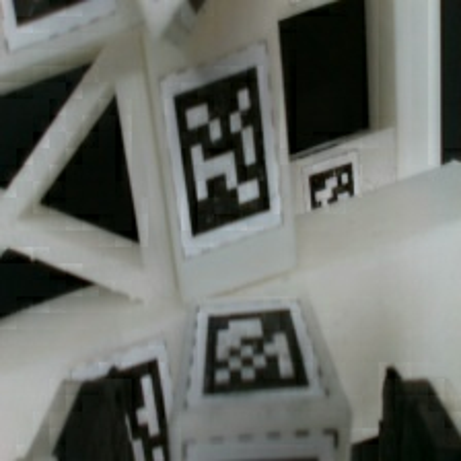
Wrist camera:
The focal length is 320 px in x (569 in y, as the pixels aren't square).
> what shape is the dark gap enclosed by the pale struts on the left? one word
triangle
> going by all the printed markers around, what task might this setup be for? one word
tracking
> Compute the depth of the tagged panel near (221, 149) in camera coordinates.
It's roughly 3.1 inches from the lens.
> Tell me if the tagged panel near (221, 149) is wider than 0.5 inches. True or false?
True
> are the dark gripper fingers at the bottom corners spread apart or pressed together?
spread apart
